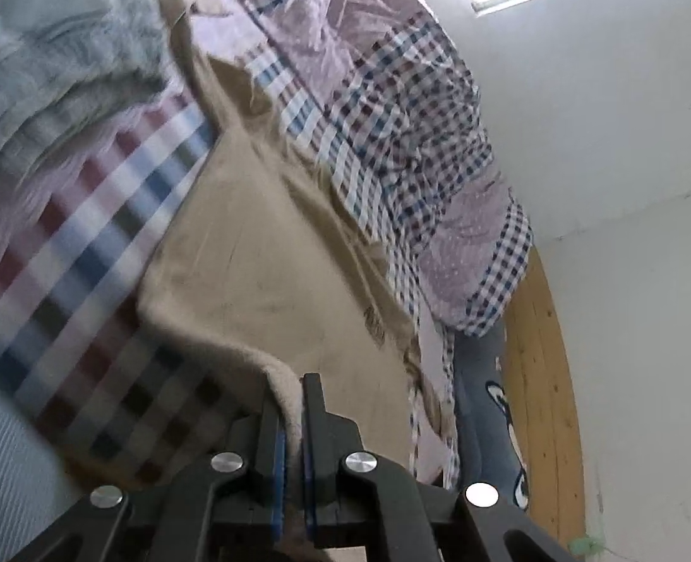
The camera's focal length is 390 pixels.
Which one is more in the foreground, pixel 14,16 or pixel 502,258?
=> pixel 14,16
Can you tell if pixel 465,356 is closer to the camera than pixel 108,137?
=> no
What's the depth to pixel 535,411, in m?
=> 1.27 m
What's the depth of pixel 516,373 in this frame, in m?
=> 1.41 m
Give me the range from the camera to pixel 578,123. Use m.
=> 1.38 m
